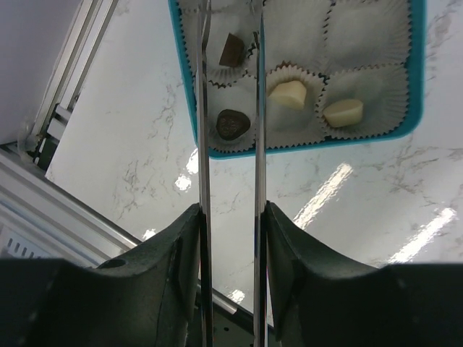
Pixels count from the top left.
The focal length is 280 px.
the brown square real width: 1.9cm.
the dark heart real width: 3.2cm.
Euclidean the teal box at pixel (415,108)–the metal rail at pixel (65,79): 35.9cm.
dist the dark heart at pixel (234,123) to the brown square at pixel (232,50): 6.6cm.
the metal rail depth from viewpoint: 32.3cm.
